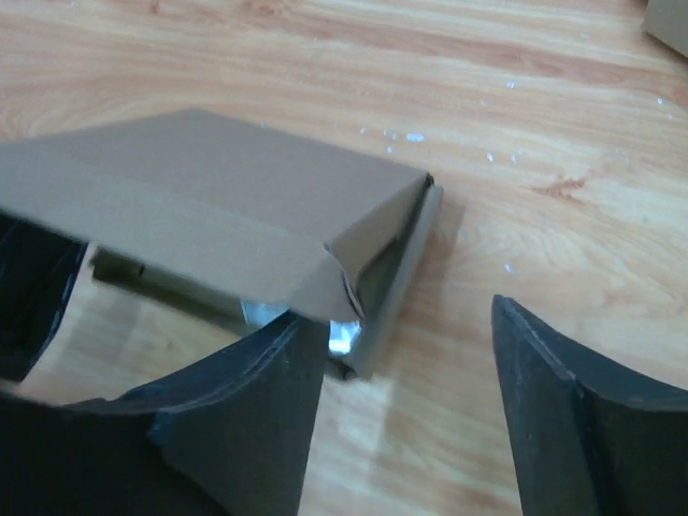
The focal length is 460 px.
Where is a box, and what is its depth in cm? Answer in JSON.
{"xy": [245, 220], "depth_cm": 12.6}
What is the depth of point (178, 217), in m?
0.125
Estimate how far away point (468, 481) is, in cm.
18.1
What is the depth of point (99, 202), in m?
0.129
